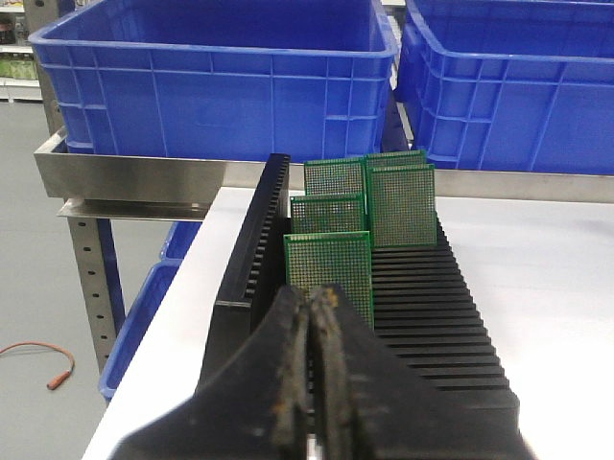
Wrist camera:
how far is it the surface at <363, 26> to the rack located at <432, 327>
Answer in centimeters. Return JSON.
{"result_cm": 60}
Which object has the greater depth, the surface at <501, 302> or the rack located at <432, 327>? Return JSON.
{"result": "surface at <501, 302>"}
Where along the depth axis is the surface at <400, 141>, counting from the camera (centimeters)? Return JSON.
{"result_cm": 66}
